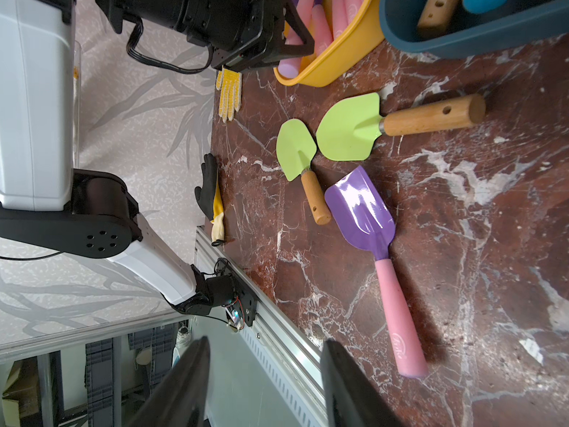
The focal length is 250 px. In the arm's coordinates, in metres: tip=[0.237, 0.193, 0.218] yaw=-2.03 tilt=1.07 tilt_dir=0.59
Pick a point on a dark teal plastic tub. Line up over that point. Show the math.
Dark teal plastic tub: at (536, 15)
Where the gripper would land: (478, 274)
Offset right in the image ≈ 0.045 m
Offset up in the image ≈ 0.151 m
Image right, in the arm's axes = (cos(yaw), sin(yaw)) = (cos(-2.03), sin(-2.03)) = (-0.443, -0.896)
Image up, in the arm's axes = (-sin(yaw), cos(yaw)) = (0.896, -0.443)
Move = offset right × image right + offset up × image up = 0.045 × (-0.443, -0.896) + 0.151 × (0.896, -0.443) = (0.115, -0.107) m
Target = tip + move = (0.237, 0.193) + (0.115, -0.107) = (0.352, 0.086) m
Distance to move = √(0.115² + (-0.107)²) = 0.157 m
Already lined up (within 0.02 m)? 0.157 ≥ 0.02, so no
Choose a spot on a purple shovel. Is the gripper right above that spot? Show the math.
Purple shovel: at (355, 202)
Where the gripper would land: (478, 274)
Offset right in the image ≈ -0.112 m
Offset up in the image ≈ 0.060 m
Image right, in the arm's axes = (cos(yaw), sin(yaw)) = (cos(-2.03), sin(-2.03)) = (-0.443, -0.896)
Image up, in the arm's axes = (-sin(yaw), cos(yaw)) = (0.896, -0.443)
Move = offset right × image right + offset up × image up = -0.112 × (-0.443, -0.896) + 0.060 × (0.896, -0.443) = (0.103, 0.074) m
Target = tip + move = (0.237, 0.193) + (0.103, 0.074) = (0.340, 0.267) m
Distance to move = √(0.103² + 0.074²) = 0.127 m
Lined up (within 0.02 m)? 0.127 ≥ 0.02, so no
